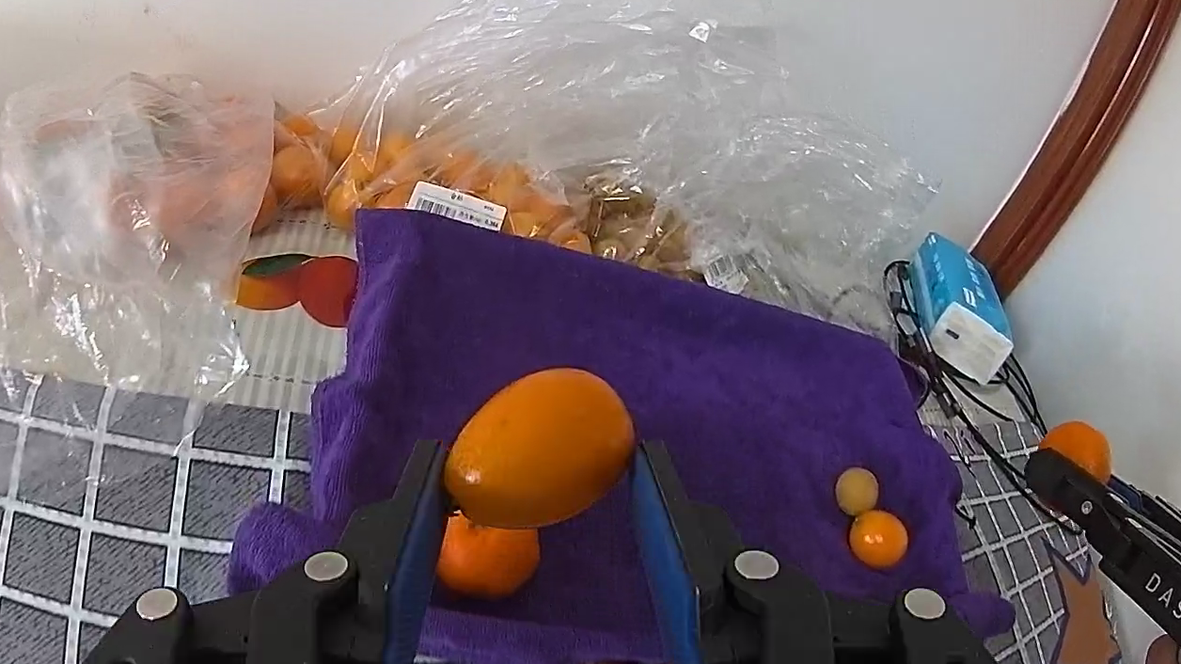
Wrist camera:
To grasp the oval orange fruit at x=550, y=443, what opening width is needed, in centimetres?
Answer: around 3.9 centimetres
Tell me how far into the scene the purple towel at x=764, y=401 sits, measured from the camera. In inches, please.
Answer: around 12.9 inches
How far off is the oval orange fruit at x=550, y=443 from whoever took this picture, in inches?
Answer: around 4.3 inches
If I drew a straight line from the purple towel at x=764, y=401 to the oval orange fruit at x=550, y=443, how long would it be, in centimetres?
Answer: around 26.0 centimetres
